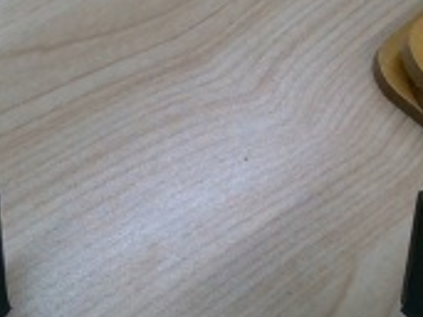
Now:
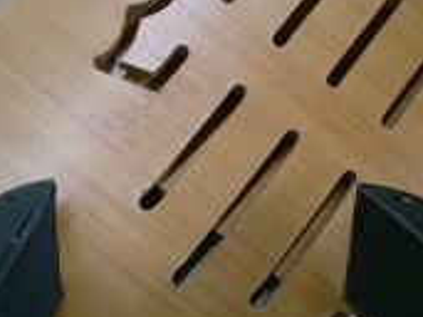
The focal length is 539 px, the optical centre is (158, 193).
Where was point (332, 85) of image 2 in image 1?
out of view
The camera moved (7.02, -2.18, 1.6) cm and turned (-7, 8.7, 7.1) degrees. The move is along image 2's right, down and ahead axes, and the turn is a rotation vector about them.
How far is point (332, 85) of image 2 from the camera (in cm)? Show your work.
Match in image 1: out of view, so can't triangulate
Depth by eye: about 13.7 cm
